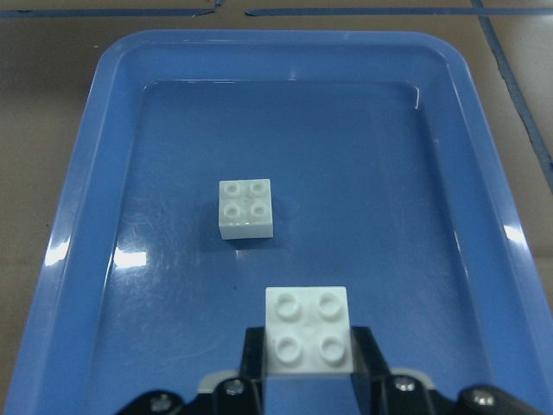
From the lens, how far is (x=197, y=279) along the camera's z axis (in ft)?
0.79

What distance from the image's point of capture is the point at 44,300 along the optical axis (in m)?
0.20

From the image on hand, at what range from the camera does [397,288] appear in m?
0.24

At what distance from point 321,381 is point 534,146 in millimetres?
230

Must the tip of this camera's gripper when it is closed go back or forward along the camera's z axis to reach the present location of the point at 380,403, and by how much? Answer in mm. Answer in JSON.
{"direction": "back", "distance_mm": 44}

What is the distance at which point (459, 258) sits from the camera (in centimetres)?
24.9

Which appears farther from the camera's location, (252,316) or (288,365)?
(252,316)

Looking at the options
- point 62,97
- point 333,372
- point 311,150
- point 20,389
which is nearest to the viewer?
point 333,372

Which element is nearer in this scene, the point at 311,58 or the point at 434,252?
the point at 434,252

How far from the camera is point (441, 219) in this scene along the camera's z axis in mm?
263

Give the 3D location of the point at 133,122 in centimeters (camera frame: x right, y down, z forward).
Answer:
(-10.7, -6.3, 29.6)

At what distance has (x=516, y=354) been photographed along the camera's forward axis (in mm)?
207

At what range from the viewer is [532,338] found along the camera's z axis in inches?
7.77

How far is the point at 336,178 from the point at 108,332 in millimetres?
171

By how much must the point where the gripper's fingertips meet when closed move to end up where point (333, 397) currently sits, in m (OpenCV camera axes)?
(0.018, 0.042, 0.051)

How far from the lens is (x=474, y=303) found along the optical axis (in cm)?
23.4

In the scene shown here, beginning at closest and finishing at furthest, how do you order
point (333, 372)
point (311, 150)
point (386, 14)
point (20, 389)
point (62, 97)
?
point (333, 372) < point (20, 389) < point (311, 150) < point (62, 97) < point (386, 14)

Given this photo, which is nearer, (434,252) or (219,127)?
(434,252)

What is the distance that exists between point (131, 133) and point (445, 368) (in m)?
0.25

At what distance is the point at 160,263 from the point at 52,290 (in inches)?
2.36

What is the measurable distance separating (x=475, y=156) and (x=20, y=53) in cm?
36.2

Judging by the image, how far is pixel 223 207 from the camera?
9.55 inches

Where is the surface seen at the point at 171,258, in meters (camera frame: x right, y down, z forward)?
(-0.066, 0.032, 0.247)

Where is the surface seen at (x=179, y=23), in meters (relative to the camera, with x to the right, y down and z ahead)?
(-0.087, -0.162, 0.354)

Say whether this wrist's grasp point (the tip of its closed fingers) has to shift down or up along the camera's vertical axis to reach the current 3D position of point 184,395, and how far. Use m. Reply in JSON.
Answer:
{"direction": "down", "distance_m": 0.041}

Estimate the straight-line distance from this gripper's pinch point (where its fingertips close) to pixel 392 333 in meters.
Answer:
0.09

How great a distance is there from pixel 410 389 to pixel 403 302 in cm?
13.2
